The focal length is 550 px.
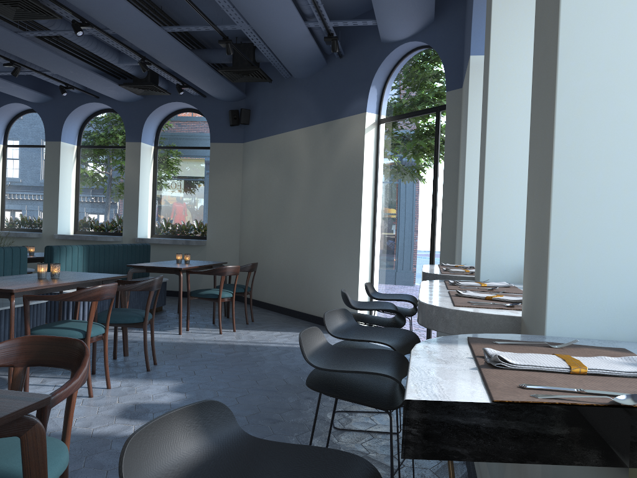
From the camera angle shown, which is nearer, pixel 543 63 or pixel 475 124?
pixel 543 63

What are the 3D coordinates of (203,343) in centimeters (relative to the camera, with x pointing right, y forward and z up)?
(-121, 580, -110)

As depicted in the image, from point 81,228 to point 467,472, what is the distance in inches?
370

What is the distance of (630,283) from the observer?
49.3 inches

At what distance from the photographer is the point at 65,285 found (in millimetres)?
4220

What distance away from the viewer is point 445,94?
5.85 metres

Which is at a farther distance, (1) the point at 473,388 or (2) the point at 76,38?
(2) the point at 76,38

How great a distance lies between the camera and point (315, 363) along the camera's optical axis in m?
1.97

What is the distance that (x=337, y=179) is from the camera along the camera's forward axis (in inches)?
278

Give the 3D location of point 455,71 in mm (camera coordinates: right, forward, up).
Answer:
(1351, 5459, 1659)

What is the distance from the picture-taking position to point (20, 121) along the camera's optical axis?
10760 mm

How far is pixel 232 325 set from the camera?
6991 millimetres

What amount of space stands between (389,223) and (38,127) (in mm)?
7775

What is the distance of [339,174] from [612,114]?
5.81 meters

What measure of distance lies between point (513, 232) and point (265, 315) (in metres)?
5.50

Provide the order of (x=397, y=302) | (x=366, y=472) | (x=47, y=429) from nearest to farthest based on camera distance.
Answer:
1. (x=366, y=472)
2. (x=47, y=429)
3. (x=397, y=302)

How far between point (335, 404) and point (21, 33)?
6409mm

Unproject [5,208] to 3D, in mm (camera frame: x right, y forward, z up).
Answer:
(-6136, 10829, 592)

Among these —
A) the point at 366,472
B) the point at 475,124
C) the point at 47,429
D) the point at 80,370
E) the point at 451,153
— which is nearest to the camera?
the point at 366,472

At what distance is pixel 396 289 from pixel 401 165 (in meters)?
1.43

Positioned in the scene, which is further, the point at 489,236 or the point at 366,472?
the point at 489,236

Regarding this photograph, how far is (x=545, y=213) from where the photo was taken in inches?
52.3

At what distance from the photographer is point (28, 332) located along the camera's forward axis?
3.78 m
